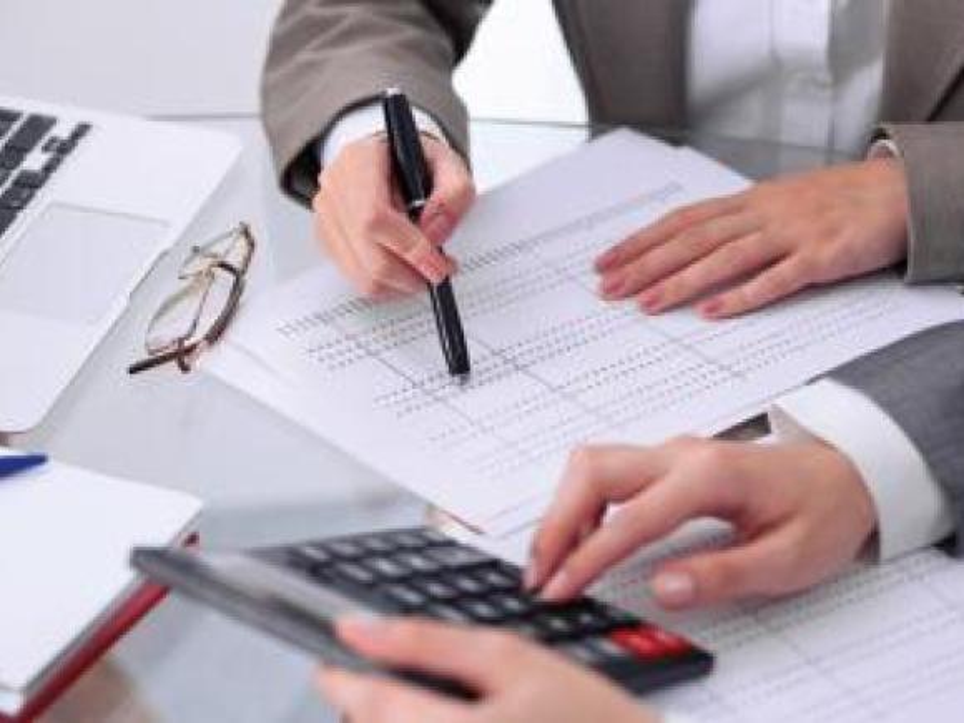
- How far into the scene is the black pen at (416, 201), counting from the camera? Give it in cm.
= 117.5
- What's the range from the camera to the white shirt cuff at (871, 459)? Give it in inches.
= 40.0
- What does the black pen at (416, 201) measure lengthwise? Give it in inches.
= 5.5
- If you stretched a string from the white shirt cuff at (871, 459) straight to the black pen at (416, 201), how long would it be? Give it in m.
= 0.270
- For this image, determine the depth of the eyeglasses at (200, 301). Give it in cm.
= 120.5
